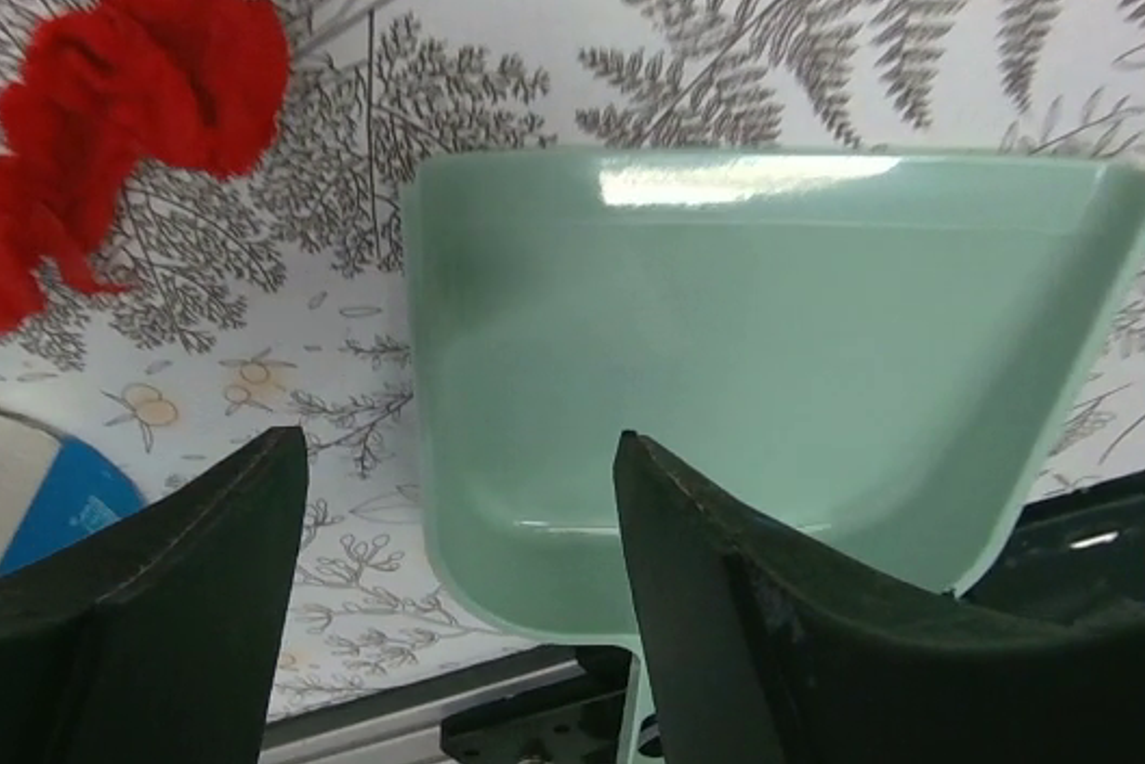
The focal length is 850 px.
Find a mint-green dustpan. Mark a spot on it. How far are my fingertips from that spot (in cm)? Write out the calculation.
Where the fingertips would meet: at (460, 450), depth ≈ 14.9 cm
Mint-green dustpan: at (862, 338), depth ≈ 19.3 cm
Forward = object depth - fingertip depth = 19.3 - 14.9 = 4.4 cm
Right of the fingertips ≈ 9.1 cm
Down from the fingertips ≈ -2.0 cm
Distance = √(forward² + right² + down²) = √(4.4² + 9.1² + (-2.0)²) = 10.3 cm
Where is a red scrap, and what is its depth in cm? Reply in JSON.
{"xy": [169, 74], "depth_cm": 12.8}
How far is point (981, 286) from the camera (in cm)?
18.0
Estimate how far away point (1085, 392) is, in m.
0.206
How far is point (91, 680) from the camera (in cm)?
6.7
